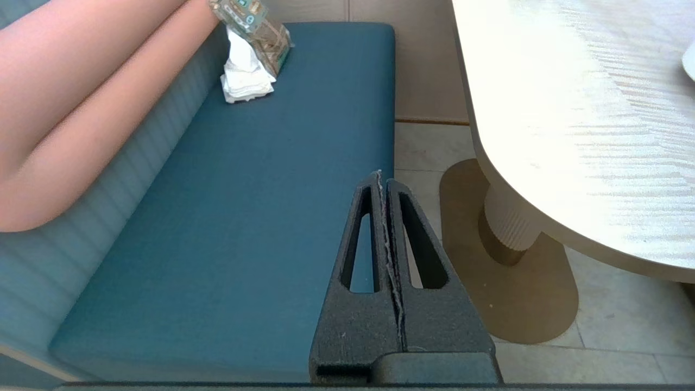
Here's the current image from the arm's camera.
Can you tell how far the bench at (x=244, y=217) is from the camera?
a) 121 cm
b) 214 cm
c) 380 cm
d) 68 cm
d

Which is at a greater distance from the camera, the surface at (x=380, y=124) or the surface at (x=4, y=307)?
a) the surface at (x=4, y=307)
b) the surface at (x=380, y=124)
b

For the log: distance between the bench at (x=244, y=217) and the surface at (x=611, y=48)?
a) 128 cm
b) 66 cm
b

Is the surface at (x=539, y=313) nearer the camera than the surface at (x=212, y=212), or is it the reverse?
a) the surface at (x=539, y=313)
b) the surface at (x=212, y=212)
b

distance from camera to the surface at (x=634, y=45)?
a) 77 cm
b) 116 cm
c) 52 cm
d) 175 cm
c

Farther one, the surface at (x=151, y=77) or the surface at (x=611, y=48)?
a) the surface at (x=611, y=48)
b) the surface at (x=151, y=77)
b

What is the true 3D distance from the surface at (x=212, y=212) to the surface at (x=634, y=45)?
a) 117 cm
b) 76 cm
c) 180 cm
b

